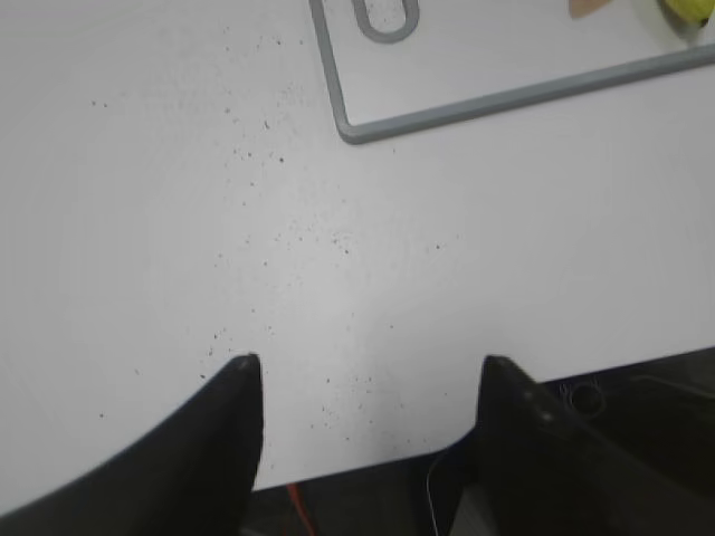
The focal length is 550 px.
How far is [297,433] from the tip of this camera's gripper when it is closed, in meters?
0.216

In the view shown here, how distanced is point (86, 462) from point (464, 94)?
318 mm

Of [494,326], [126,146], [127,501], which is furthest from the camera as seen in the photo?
[126,146]

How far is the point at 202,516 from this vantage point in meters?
0.082

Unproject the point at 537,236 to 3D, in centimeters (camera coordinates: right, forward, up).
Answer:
(10.6, 32.9, 1.0)

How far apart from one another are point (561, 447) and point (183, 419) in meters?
0.059

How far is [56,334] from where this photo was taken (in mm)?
343

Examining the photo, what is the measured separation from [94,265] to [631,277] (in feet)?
1.071

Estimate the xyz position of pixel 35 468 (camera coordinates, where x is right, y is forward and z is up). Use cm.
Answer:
(-19.3, 32.7, -12.8)

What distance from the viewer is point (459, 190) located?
338 mm

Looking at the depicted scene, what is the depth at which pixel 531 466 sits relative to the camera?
0.288 ft

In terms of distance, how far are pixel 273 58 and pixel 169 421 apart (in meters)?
0.317

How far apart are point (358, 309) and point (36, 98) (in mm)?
262

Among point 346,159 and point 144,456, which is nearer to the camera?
point 144,456

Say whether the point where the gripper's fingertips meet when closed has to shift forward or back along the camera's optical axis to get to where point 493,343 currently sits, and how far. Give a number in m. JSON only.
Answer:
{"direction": "forward", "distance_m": 0.200}

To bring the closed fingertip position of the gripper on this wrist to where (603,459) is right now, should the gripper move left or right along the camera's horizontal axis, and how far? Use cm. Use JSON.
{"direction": "right", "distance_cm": 3.2}

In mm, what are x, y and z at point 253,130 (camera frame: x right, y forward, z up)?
(-70, 357, 79)

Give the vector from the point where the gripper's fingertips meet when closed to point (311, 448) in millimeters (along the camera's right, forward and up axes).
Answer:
(-31, 197, -80)

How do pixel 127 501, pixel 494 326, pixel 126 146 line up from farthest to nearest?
pixel 126 146
pixel 494 326
pixel 127 501

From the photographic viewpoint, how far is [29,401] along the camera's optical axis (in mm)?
336

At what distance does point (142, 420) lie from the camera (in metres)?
0.328

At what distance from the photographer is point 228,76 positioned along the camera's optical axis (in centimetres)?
36.5

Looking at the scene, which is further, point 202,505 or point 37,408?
point 37,408

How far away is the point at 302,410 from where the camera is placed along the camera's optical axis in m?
0.322

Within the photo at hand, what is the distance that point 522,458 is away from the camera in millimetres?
92

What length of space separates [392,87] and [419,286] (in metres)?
0.128
